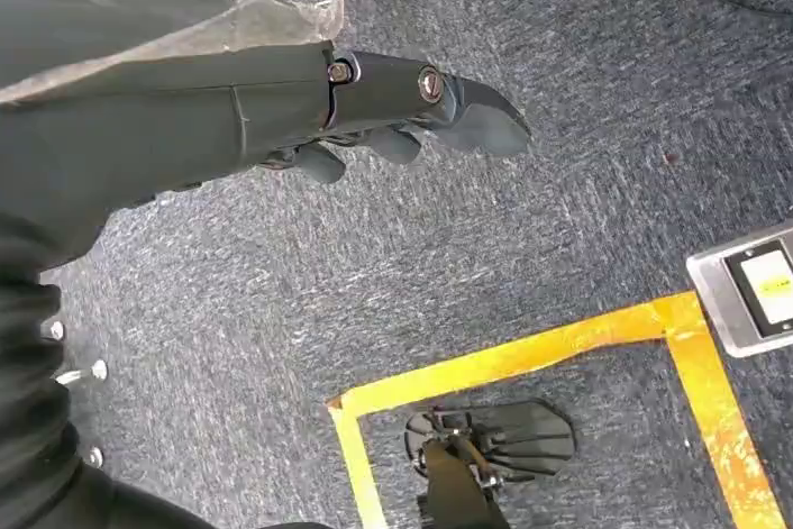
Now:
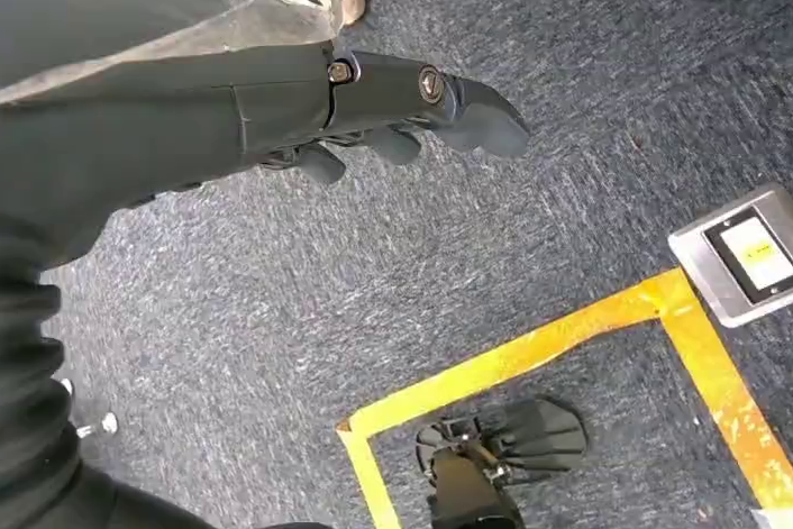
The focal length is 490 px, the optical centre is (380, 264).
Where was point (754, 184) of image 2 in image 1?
[783, 217]
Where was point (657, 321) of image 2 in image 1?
[662, 342]
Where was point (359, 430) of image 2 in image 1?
[350, 409]
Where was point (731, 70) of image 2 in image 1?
[779, 94]
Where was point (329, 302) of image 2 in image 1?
[332, 279]
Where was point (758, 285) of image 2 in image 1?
[771, 320]
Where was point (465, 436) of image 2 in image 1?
[456, 430]
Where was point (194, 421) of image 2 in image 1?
[185, 378]
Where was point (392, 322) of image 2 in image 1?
[394, 307]
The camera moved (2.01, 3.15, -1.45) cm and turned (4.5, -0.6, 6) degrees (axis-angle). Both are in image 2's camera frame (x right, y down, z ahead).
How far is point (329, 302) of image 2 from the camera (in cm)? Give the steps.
Match in image 1: (332, 279)
Lens distortion: small
Without the rotation = (332, 279) rotated by (-4.5, 0.6, -6) degrees = (341, 322)
Shift in y = 322 − 302 = 20 px
Pixels from centre = 322 − 264 = 58 px
Depth = (focal length × move down − pixels from centre × move ahead) ÷ shift = (490 × 3.15 − 58 × (-1.45)) ÷ 20 = (1543.5 − (-84.1)) ÷ 20 = 1627.6 ÷ 20 = 81.4 cm
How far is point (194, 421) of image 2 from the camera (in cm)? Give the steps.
Match in image 1: (185, 378)
Lens distortion: small
Without the rotation = (185, 378) rotated by (-4.5, 0.6, -6) degrees = (202, 439)
Shift in y = 439 − 421 = 18 px
Pixels from centre = 439 − 264 = 175 px
Depth = (focal length × move down − pixels from centre × move ahead) ÷ shift = (490 × 3.15 − 175 × (-1.45)) ÷ 18 = (1543.5 − (-253.75)) ÷ 18 = 1797.25 ÷ 18 = 99.8 cm
